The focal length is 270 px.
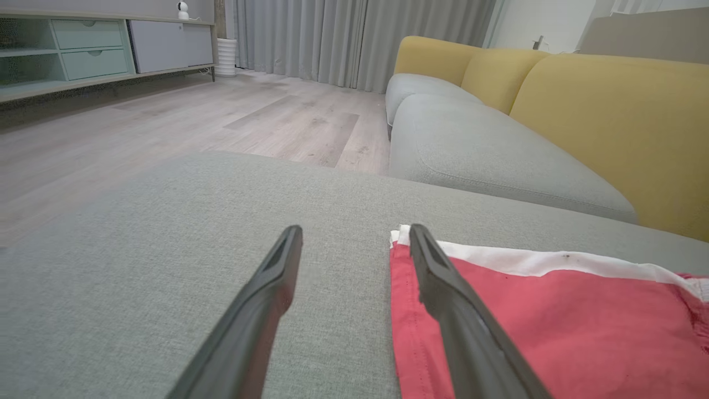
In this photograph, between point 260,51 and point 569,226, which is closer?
point 569,226

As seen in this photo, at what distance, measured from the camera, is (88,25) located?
1.36 metres

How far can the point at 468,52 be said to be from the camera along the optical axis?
2397mm

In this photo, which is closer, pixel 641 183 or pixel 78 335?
pixel 78 335

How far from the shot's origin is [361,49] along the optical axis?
324.8cm

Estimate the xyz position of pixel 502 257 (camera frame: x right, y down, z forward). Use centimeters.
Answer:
(14.3, 4.5, 26.0)

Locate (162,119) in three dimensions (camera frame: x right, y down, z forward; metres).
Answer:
(-1.124, -0.534, 1.547)

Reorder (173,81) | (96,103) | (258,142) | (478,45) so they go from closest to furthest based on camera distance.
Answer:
1. (258,142)
2. (96,103)
3. (173,81)
4. (478,45)

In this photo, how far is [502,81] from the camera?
161.0cm

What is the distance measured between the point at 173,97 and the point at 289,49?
74.46 inches

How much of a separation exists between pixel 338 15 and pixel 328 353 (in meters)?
3.77

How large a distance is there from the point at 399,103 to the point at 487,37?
2.20 meters

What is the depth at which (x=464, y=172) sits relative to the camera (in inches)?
24.10

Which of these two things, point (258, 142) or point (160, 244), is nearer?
point (160, 244)

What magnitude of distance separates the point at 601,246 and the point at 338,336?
362 millimetres

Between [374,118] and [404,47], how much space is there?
2.925 feet

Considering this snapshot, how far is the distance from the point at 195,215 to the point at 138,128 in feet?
5.07

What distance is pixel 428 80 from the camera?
2.10 meters

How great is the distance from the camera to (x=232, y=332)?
6.1 cm

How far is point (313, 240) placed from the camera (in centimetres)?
27.1

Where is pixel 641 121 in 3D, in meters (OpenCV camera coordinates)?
(0.787, -0.247, 0.700)

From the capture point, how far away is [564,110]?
103.6 cm

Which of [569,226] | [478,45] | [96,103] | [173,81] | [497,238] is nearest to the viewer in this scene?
[497,238]
